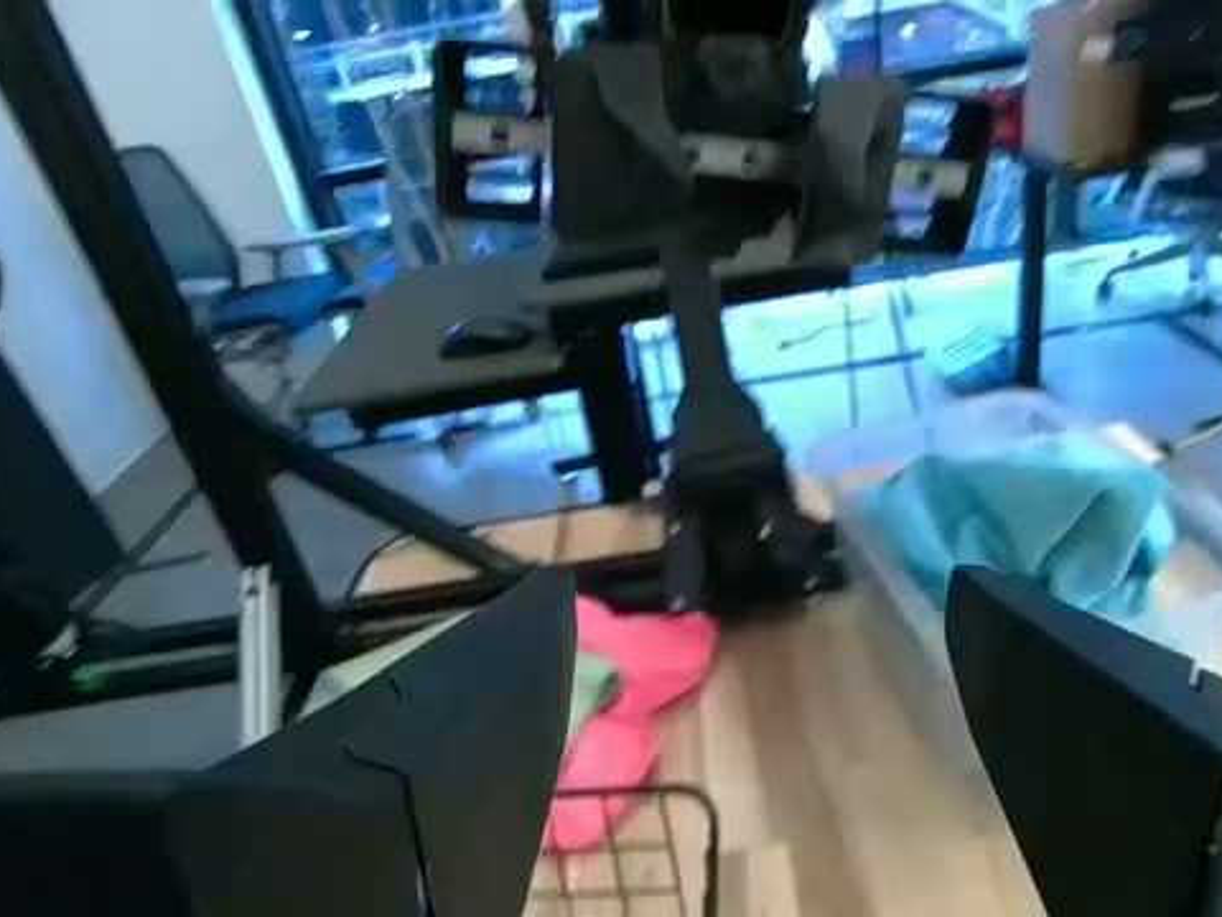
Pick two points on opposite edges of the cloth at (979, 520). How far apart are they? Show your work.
Actual span ≈ 16.5 cm
Endpoints: (868, 515), (1173, 529)
Apparent span = √((1173 - 868)² + (529 - 515)²) = 305 px
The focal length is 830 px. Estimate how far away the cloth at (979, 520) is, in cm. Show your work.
Distance = focal length · actual span / apparent span = 830 · 16.5 / 305 = 44.9 cm
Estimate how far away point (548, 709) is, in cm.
8.9
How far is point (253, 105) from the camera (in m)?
3.12
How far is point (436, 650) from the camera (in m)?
0.08
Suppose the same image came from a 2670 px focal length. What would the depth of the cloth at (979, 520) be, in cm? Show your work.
Distance = focal length · actual span / apparent span = 2670 · 16.5 / 305 = 144.4 cm
